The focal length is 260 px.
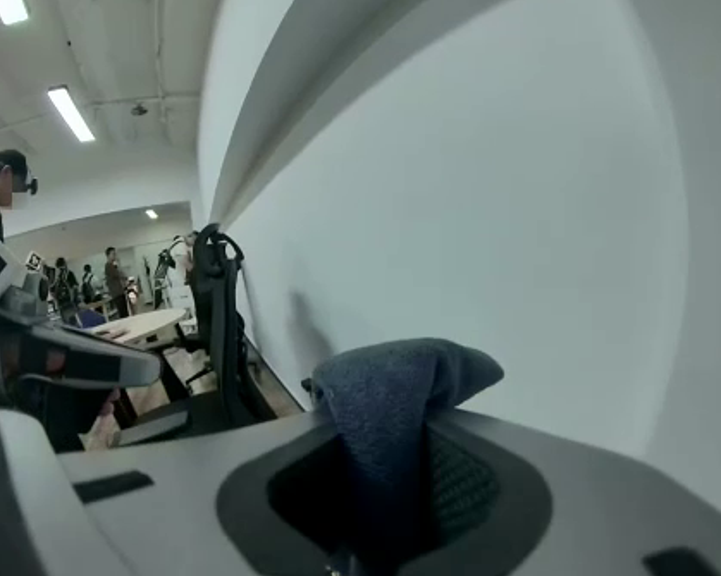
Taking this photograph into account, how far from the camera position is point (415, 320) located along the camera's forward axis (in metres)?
0.488

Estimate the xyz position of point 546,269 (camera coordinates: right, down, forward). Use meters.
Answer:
(0.219, -0.021, 0.262)

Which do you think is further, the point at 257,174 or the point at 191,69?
the point at 191,69

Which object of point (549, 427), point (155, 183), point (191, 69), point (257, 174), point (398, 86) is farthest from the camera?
point (155, 183)

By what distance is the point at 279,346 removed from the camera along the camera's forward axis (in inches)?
63.55

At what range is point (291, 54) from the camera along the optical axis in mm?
456

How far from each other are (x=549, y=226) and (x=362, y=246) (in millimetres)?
394

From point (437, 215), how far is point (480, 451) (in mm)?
365

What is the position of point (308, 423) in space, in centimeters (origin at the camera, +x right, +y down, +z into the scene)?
(-1.9, 4.9, 8.8)

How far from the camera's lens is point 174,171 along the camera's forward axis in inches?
137.58

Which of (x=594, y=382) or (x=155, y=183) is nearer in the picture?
(x=594, y=382)

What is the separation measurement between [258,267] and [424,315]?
1319 mm

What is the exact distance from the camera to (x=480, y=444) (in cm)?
6.7

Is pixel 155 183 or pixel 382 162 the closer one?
pixel 382 162

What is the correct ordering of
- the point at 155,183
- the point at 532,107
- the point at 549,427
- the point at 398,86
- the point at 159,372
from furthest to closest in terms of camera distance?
1. the point at 155,183
2. the point at 398,86
3. the point at 549,427
4. the point at 532,107
5. the point at 159,372

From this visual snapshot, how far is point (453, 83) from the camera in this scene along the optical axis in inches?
11.36

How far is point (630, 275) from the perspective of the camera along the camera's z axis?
18.3cm

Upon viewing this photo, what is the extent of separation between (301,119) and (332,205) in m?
0.311

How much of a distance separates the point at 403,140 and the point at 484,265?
251 mm

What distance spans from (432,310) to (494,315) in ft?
0.395

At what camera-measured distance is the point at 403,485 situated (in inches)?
3.05

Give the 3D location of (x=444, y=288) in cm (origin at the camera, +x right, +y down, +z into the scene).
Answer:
(13.6, 0.1, 40.6)

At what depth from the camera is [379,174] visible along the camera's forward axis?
1.540 feet
